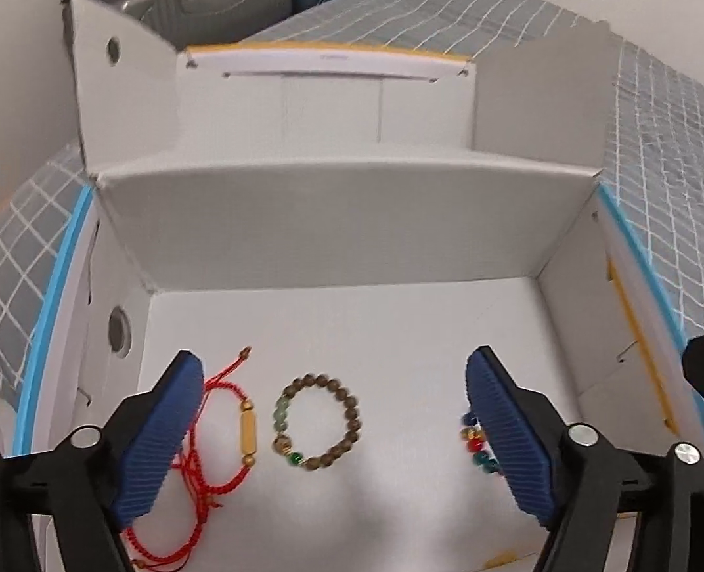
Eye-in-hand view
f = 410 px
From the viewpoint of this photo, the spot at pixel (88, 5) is 163 mm away.
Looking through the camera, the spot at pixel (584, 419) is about 260 mm away.
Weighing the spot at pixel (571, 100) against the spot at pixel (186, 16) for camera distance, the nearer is the spot at pixel (571, 100).
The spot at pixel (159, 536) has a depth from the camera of 194 mm.
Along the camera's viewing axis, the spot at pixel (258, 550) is 201 mm out.
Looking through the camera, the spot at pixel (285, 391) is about 257 mm away.
